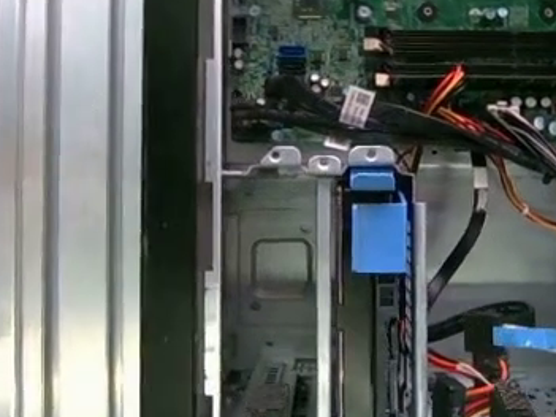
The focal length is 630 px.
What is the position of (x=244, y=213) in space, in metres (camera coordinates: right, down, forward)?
(-0.020, 0.002, 0.395)

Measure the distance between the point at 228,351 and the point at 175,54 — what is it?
0.731 ft

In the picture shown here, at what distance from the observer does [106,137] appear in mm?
405

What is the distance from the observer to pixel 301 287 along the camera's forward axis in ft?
1.29

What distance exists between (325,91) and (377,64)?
3.5 cm

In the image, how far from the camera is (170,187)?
0.23 m

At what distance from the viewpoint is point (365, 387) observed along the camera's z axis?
244 mm

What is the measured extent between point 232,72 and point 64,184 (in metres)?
0.13

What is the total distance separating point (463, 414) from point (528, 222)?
21.0cm

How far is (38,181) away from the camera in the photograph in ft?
1.34

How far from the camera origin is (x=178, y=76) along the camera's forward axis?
0.735 feet

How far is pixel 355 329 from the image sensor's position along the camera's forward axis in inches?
9.60

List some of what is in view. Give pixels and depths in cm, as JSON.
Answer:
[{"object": "disk", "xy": [379, 249], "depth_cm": 23.7}, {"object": "blue flat connector", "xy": [544, 338], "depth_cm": 19.3}]

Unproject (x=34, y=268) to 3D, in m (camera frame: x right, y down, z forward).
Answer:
(-0.150, 0.036, 0.412)

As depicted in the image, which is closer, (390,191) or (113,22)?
(390,191)

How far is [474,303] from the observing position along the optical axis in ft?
1.28

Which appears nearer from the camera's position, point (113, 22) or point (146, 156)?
point (146, 156)

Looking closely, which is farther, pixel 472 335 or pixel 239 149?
pixel 239 149
